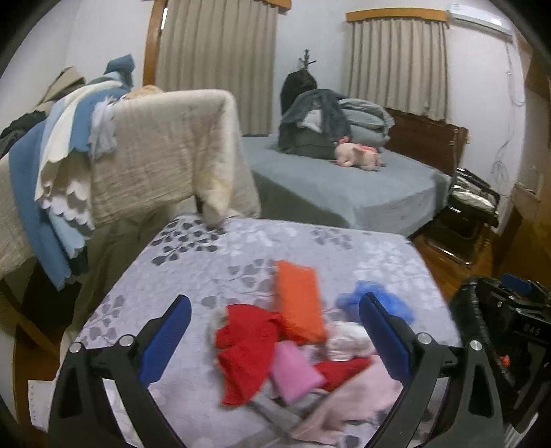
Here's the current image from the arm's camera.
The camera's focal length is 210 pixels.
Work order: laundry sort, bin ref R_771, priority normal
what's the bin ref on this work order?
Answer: R_771
Give me the difference in range between point (x=160, y=245) and the blue plastic wad seen at (x=375, y=303), the first being farther.
Answer: 27.7 cm
Can you tell if the crumpled red cloth seen at (x=246, y=345) is more than 30 cm away from the camera? Return a boolean.
Answer: false
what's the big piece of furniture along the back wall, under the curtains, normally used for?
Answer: It's a bed, used for sleeping on.
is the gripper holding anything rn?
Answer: can't see it holding anything
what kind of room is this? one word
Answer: bedroom
delta depth point (x=389, y=105) vs the spot seen at (x=214, y=248)?
Answer: 154.9 cm
